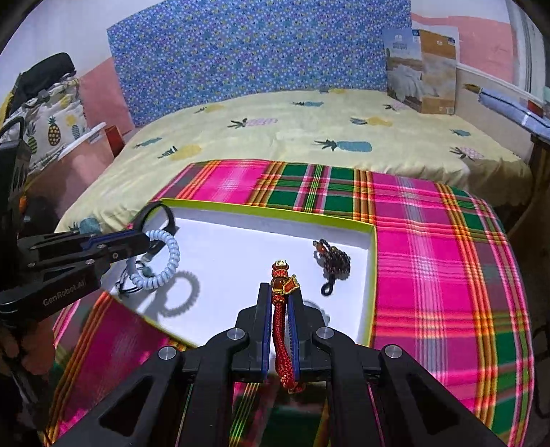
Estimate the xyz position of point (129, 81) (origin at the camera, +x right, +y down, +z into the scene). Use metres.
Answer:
(-0.930, -0.925, 0.976)

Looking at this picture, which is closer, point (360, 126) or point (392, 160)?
point (392, 160)

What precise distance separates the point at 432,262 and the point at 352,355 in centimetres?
19.7

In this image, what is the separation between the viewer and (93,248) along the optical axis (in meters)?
0.125

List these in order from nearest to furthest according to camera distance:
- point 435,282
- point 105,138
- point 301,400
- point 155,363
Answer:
1. point 155,363
2. point 301,400
3. point 435,282
4. point 105,138

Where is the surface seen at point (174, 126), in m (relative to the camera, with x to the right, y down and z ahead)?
(-0.519, -0.509, 0.987)

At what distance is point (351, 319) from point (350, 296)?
0.073ft

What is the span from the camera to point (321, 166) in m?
0.352

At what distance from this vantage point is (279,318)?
0.347ft

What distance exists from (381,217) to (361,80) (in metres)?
1.371

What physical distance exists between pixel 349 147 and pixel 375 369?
60.4cm

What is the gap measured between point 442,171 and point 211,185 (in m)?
0.593

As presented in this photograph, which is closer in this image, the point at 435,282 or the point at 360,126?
the point at 435,282

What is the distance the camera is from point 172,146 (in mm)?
752

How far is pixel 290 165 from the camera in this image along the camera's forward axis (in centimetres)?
36.7

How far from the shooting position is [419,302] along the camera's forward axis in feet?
0.542

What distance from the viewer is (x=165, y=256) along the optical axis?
243 mm

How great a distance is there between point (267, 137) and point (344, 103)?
0.602m

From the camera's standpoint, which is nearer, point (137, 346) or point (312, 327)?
point (312, 327)

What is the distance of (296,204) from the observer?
0.288 m

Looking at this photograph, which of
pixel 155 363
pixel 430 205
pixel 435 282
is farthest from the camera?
pixel 430 205

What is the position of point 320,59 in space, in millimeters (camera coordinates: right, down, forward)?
(271, -1005, 1061)

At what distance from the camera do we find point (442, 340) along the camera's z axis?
0.432ft
